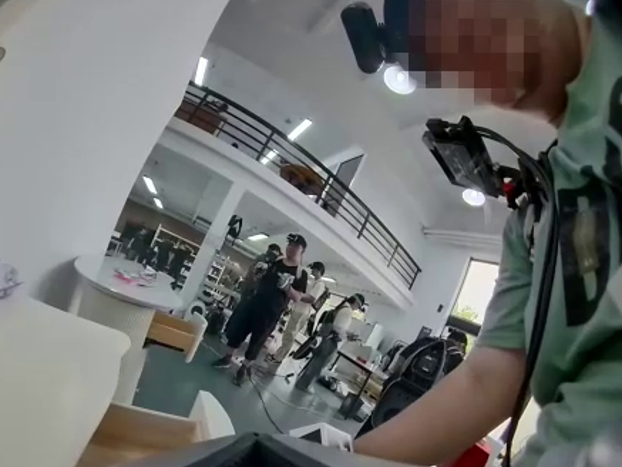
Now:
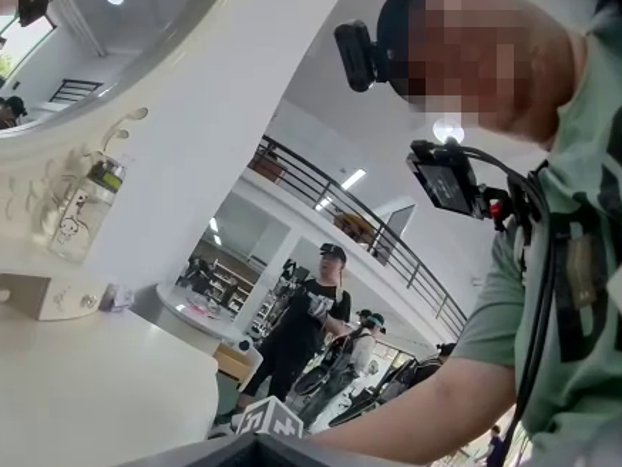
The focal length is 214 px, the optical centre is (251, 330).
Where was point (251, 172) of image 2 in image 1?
[186, 125]
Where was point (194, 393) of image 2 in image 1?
[76, 388]
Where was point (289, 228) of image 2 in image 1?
[232, 182]
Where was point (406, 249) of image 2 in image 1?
[356, 200]
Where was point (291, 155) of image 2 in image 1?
[231, 106]
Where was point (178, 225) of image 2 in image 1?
[89, 185]
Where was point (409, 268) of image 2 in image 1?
[359, 218]
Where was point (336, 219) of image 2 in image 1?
[282, 171]
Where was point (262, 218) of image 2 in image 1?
[203, 174]
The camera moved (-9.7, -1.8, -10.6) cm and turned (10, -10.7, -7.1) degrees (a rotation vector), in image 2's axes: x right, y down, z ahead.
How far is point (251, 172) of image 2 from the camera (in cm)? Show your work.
Match in image 1: (186, 125)
Lens distortion: too large to triangulate
Estimated depth ≈ 306.1 cm
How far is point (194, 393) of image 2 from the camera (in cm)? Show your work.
Match in image 1: (76, 388)
Lens distortion: too large to triangulate
Estimated depth ≈ 37.1 cm
